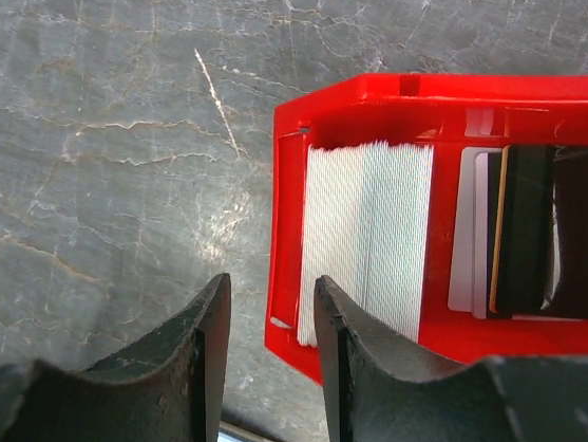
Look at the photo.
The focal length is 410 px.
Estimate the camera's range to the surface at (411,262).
~17.1cm
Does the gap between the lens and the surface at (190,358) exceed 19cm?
Nope
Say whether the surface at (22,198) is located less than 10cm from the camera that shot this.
Nope
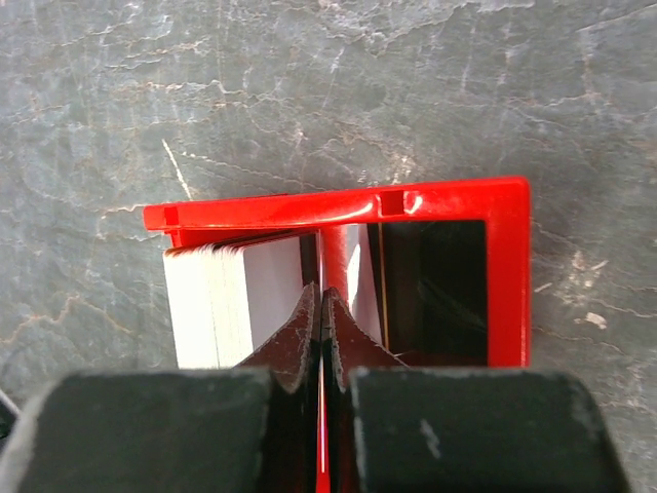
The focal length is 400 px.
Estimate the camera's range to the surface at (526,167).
~16.7cm
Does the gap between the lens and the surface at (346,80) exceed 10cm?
Yep
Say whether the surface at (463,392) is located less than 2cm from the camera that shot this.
Nope
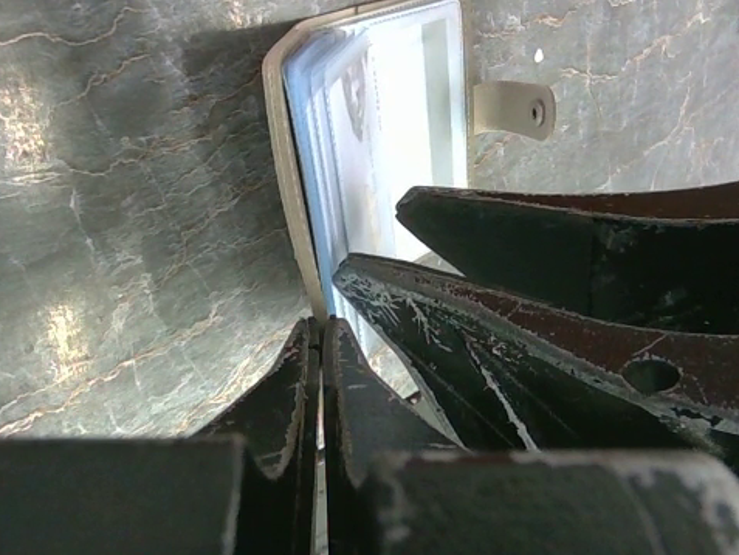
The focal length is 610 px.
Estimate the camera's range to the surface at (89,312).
~16.0cm
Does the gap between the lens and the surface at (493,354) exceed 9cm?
Yep
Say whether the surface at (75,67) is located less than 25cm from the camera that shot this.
Yep
